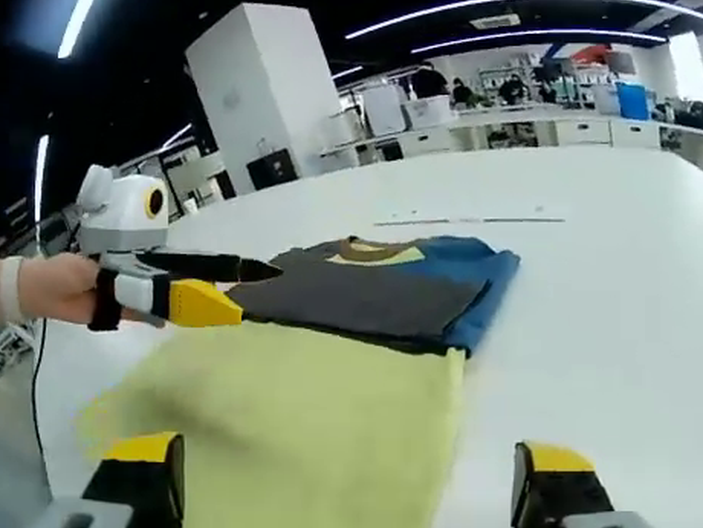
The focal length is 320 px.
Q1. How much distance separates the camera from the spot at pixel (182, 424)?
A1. Somewhere near 208mm.

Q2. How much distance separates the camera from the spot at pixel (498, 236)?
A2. Somewhere near 359mm.

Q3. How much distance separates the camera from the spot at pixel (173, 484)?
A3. Somewhere near 67mm.

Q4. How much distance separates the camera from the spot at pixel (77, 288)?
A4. Somewhere near 185mm.

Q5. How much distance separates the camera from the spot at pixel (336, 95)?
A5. Somewhere near 3019mm.

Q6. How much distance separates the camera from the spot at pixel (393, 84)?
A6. Somewhere near 2104mm.

